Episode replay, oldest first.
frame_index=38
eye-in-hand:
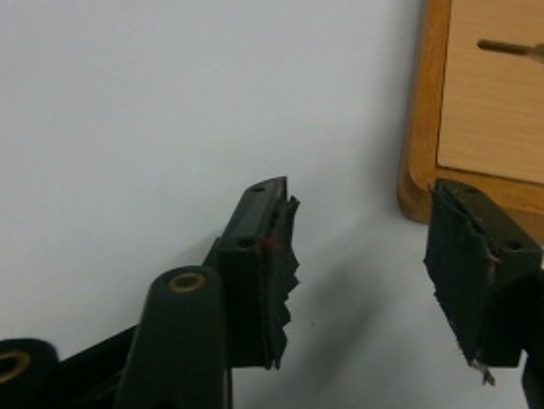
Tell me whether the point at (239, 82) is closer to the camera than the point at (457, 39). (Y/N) N
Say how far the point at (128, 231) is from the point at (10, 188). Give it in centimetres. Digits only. 4.7
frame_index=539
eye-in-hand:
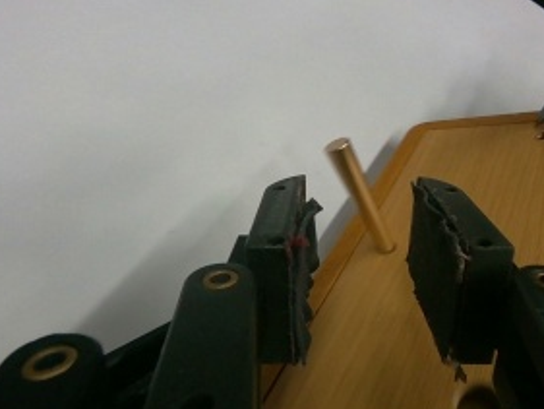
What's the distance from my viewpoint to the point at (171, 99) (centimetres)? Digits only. 17.8
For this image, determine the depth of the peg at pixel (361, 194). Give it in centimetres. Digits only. 11.8
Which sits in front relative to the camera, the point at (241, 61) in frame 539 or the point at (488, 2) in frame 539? point at (241, 61) in frame 539
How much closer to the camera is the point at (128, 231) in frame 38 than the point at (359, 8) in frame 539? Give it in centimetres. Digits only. 12.0
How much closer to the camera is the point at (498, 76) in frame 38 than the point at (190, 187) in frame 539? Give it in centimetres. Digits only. 3.0
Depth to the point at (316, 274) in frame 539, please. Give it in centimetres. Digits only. 13.9
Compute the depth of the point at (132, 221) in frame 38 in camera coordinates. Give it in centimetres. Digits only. 14.3
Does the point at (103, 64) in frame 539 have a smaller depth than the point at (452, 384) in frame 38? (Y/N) N
